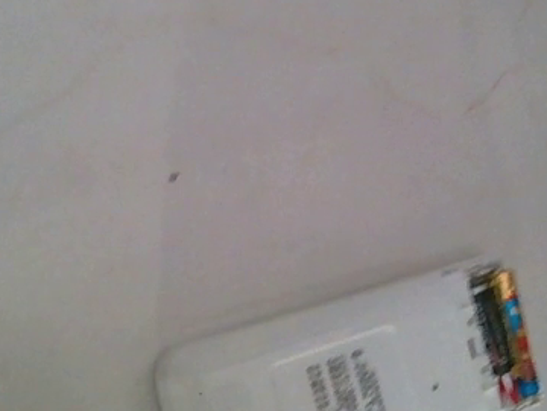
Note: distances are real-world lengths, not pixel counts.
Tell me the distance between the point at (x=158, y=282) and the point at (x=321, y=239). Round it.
~0.05 meters
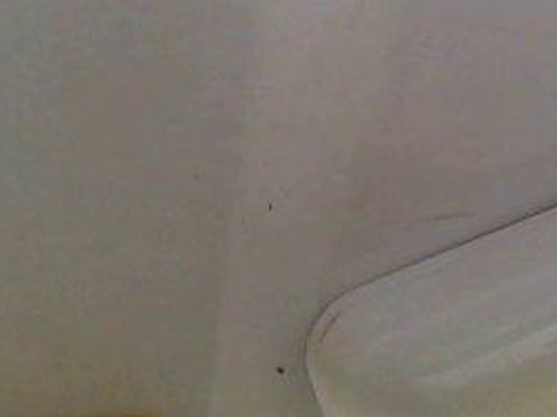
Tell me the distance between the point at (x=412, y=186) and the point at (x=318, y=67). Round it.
~0.02 meters
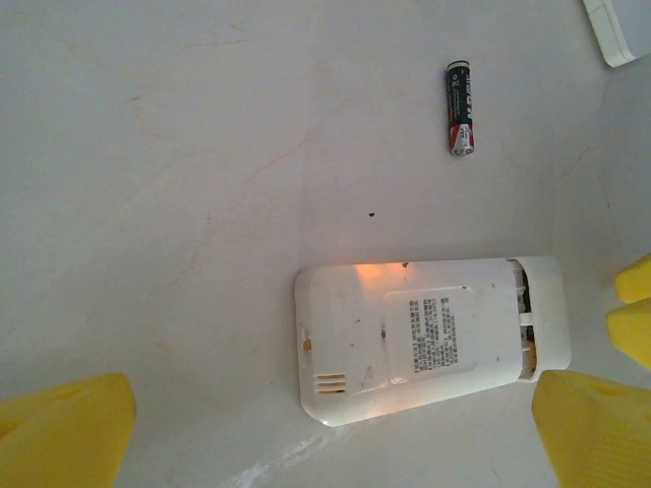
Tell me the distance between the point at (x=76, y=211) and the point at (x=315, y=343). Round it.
~0.08 meters
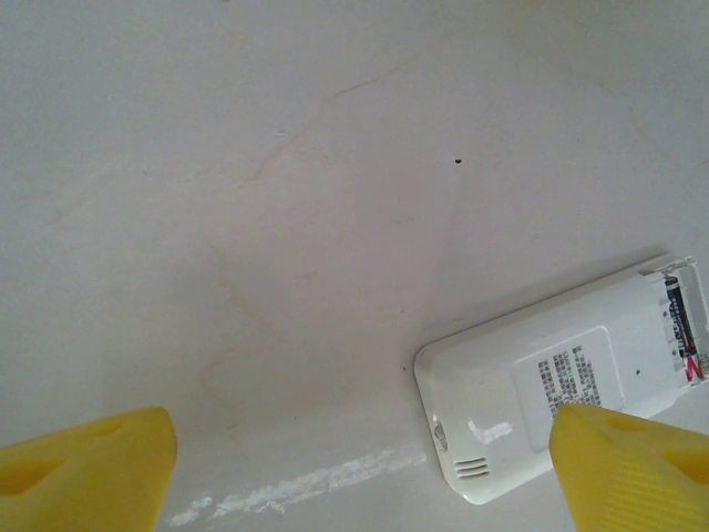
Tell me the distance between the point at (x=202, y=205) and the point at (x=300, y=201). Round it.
~0.03 meters
